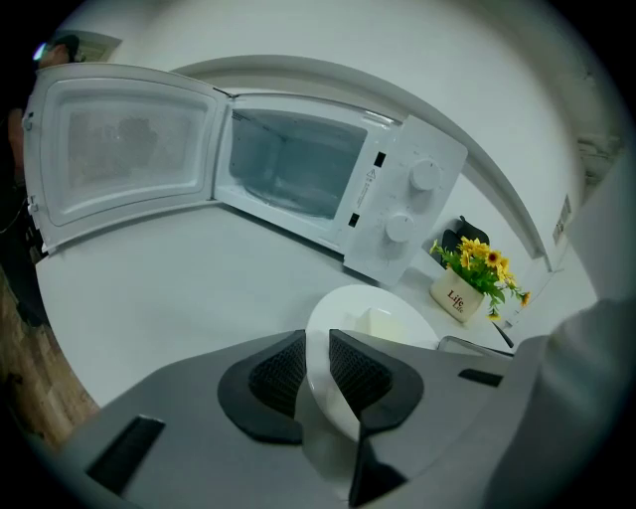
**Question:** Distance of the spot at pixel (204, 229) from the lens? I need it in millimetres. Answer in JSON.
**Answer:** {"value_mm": 233}

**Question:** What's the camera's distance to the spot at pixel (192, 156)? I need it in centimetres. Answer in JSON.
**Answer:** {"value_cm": 21.3}

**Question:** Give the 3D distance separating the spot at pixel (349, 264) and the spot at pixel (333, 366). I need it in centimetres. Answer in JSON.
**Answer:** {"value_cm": 16.9}

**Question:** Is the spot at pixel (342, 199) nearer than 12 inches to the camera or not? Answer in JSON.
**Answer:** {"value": true}

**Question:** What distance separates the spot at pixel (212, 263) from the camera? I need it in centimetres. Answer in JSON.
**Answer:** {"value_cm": 17.8}

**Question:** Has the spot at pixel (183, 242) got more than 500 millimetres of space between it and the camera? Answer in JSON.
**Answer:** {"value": false}

